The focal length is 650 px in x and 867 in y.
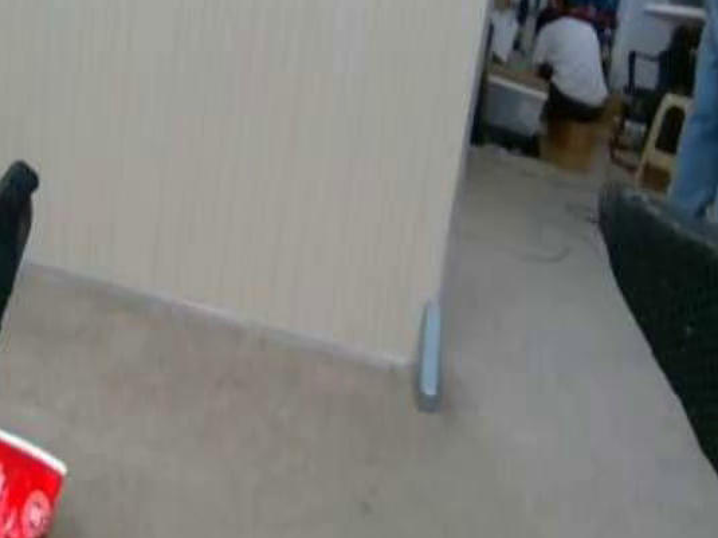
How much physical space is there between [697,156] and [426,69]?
1.919 metres

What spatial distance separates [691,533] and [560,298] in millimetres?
871

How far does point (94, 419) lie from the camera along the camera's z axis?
3.010ft

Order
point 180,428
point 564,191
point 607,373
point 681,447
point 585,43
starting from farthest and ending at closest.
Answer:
1. point 585,43
2. point 564,191
3. point 607,373
4. point 681,447
5. point 180,428

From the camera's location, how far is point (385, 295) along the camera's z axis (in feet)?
4.215

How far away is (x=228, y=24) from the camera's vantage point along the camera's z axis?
1.169 metres

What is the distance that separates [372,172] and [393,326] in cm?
23.0

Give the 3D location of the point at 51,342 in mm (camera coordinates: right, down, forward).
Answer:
(-512, 94, 1045)

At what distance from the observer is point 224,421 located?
100.0cm

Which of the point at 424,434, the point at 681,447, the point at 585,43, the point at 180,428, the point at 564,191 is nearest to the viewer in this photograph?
the point at 180,428

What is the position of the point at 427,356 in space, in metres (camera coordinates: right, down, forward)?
(0.118, 0.117, 1.225)

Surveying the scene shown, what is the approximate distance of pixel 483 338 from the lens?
5.060ft

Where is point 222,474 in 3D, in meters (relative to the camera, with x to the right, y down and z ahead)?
(-0.190, 0.212, 0.902)

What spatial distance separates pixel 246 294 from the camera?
50.33 inches

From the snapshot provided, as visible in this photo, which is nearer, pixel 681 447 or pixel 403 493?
pixel 403 493

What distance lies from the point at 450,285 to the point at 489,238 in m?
0.542

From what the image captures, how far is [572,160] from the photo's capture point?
4381 mm

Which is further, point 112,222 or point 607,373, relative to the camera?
point 607,373

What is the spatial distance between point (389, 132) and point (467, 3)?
0.712 feet

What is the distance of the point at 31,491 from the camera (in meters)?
0.676

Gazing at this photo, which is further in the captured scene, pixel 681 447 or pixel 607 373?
pixel 607 373

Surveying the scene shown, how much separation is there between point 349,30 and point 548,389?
672 millimetres

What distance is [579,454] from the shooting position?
121.2 cm
